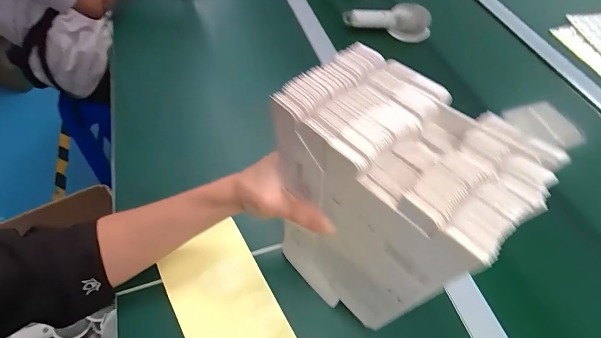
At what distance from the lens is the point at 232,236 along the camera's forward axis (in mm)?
436

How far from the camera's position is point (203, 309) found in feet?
1.31

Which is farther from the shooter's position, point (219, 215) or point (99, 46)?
point (99, 46)

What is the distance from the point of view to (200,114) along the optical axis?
1221 millimetres

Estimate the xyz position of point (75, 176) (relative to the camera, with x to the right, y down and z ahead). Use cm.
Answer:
(-96.4, 3.4, 137.8)

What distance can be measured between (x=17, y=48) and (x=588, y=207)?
157.9 cm

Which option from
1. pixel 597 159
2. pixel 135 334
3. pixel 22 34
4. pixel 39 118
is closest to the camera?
pixel 135 334

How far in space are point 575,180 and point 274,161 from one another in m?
1.03

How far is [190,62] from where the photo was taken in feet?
3.30

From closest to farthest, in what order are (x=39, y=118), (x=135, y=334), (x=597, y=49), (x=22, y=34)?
(x=135, y=334) < (x=597, y=49) < (x=22, y=34) < (x=39, y=118)

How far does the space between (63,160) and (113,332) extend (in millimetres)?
936

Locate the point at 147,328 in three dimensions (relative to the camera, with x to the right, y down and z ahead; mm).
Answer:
(-182, 189, 386)

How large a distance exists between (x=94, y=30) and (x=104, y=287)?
0.70 m

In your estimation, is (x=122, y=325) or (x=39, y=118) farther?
(x=39, y=118)

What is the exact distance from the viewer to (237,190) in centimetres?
31.8

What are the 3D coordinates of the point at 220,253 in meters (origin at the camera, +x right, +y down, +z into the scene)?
(-0.104, 0.111, 0.425)

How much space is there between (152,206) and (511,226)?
344mm

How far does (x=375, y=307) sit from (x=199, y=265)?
0.749 ft

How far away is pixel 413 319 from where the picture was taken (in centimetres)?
38.6

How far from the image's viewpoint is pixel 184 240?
0.38m

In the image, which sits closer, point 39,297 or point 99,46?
point 39,297

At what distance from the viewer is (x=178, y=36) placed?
0.91m

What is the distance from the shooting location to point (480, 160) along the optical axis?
179 mm
